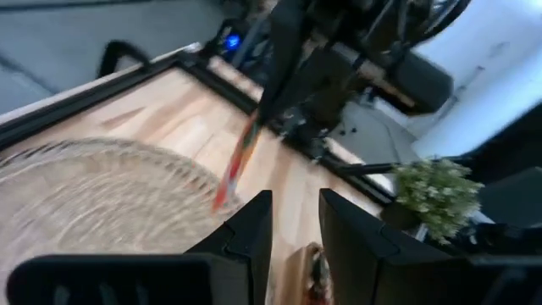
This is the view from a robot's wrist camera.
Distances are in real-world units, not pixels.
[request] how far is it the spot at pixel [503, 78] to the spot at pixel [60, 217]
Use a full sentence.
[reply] The spot at pixel [503, 78] and the spot at pixel [60, 217] are 4633 mm apart.
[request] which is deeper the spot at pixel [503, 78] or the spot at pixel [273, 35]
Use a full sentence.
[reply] As for the spot at pixel [503, 78] and the spot at pixel [273, 35], the farther away is the spot at pixel [503, 78].
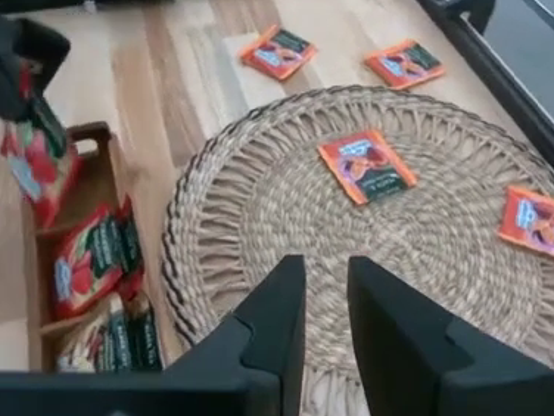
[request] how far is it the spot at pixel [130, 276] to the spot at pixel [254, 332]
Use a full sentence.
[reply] The spot at pixel [130, 276] and the spot at pixel [254, 332] are 265 mm apart.
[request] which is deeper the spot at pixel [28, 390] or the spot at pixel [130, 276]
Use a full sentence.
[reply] As for the spot at pixel [28, 390] and the spot at pixel [130, 276], the farther away is the spot at pixel [130, 276].
